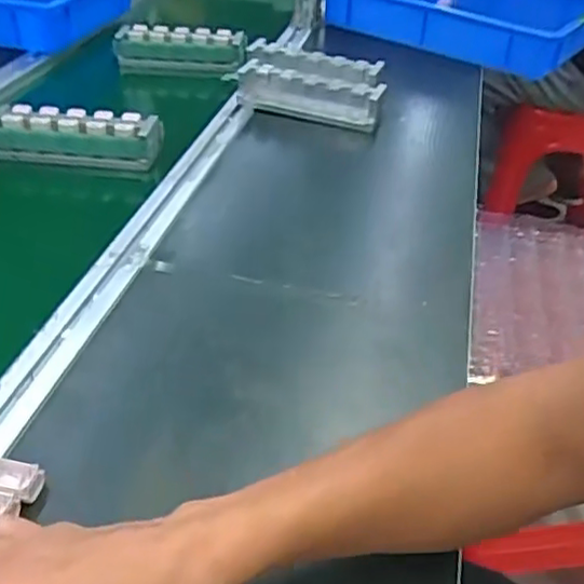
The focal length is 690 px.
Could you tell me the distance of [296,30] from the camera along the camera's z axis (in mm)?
1194

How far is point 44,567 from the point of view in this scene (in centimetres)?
32.1

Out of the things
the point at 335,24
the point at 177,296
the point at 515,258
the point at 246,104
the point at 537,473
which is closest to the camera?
the point at 537,473

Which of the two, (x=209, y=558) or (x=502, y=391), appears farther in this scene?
(x=502, y=391)

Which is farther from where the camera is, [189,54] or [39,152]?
[189,54]

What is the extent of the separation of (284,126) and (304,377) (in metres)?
0.464

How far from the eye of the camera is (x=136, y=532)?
0.343 meters

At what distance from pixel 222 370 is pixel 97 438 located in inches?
4.08

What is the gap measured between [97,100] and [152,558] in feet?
3.115

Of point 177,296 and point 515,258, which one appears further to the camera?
point 515,258

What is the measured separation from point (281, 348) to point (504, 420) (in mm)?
223

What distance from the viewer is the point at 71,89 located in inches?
42.65

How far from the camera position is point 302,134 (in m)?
0.898

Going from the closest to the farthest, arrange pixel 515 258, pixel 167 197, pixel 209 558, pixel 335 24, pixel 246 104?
pixel 209 558 → pixel 167 197 → pixel 246 104 → pixel 515 258 → pixel 335 24

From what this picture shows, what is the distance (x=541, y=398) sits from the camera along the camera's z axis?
363 millimetres

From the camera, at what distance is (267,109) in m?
0.908

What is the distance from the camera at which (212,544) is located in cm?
33.0

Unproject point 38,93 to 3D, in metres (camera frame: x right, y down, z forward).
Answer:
(-0.380, -0.298, 1.042)

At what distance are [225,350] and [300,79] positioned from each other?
50.0 centimetres

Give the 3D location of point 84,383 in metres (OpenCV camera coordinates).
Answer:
(-0.151, 0.067, 0.508)

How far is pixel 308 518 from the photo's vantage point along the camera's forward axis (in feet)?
1.133

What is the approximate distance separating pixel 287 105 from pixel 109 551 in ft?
2.263

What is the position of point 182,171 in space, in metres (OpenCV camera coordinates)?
(-0.123, -0.136, 0.781)
